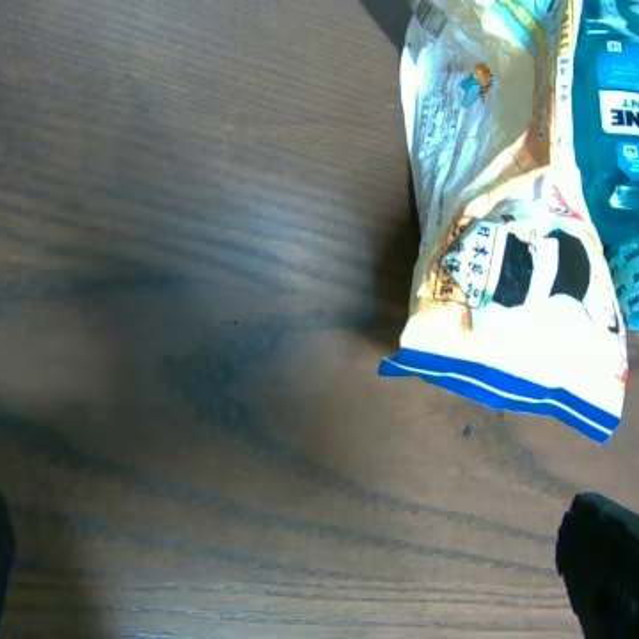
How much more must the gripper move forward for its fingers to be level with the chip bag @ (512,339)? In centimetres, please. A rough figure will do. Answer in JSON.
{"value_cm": 9}
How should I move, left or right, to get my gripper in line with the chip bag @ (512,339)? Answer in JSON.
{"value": "right"}
